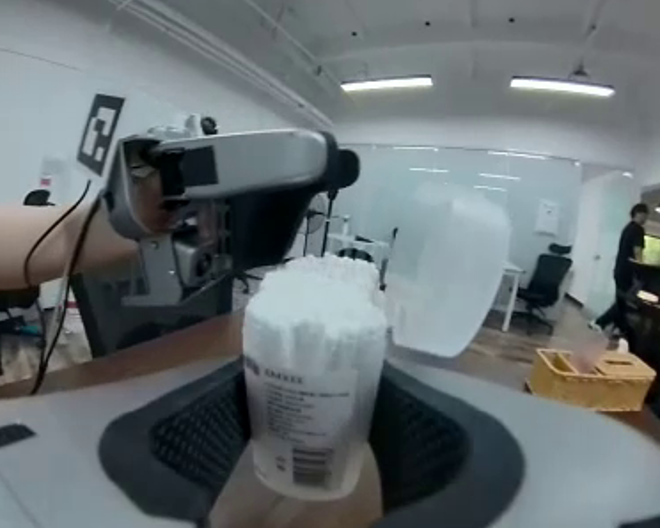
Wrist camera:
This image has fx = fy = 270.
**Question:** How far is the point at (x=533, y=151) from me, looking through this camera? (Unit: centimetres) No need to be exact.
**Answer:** Approximately 308 cm.

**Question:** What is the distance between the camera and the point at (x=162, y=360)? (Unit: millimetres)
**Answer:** Estimated at 478 mm.

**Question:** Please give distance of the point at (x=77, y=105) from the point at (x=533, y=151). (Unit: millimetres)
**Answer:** Around 5334 mm, point to point.

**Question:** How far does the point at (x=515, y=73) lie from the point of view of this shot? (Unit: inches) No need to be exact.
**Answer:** 114 in, roughly.

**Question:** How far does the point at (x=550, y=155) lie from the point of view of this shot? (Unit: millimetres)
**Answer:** 2974 mm or so.

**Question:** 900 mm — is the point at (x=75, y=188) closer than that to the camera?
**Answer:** no

